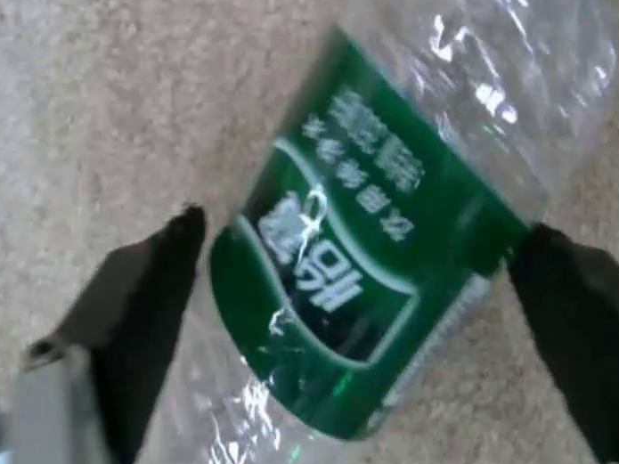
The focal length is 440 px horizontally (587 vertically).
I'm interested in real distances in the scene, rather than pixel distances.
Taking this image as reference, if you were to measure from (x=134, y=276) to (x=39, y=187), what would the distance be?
0.116m

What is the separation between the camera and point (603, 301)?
8.5 cm

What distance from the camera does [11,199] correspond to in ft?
0.594

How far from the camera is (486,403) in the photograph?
0.528 feet

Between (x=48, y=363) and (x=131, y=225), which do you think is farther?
(x=131, y=225)

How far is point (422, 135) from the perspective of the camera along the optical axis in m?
0.087

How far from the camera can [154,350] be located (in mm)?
96

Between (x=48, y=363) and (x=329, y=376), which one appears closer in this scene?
(x=48, y=363)

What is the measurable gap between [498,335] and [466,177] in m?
0.088

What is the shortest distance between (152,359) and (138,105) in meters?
0.099

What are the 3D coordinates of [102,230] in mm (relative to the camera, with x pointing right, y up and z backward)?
(-83, 0, -176)

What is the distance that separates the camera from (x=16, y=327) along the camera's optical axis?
186 mm

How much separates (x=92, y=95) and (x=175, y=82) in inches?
1.38

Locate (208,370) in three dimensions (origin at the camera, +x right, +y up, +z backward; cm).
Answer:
(-3.6, -3.8, -15.7)

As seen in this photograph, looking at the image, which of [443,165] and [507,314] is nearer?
[443,165]

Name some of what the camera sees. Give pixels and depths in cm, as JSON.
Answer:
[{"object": "bottle", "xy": [373, 251], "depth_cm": 8.9}]

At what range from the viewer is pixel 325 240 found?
0.092 metres

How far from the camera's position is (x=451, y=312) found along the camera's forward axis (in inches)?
3.70
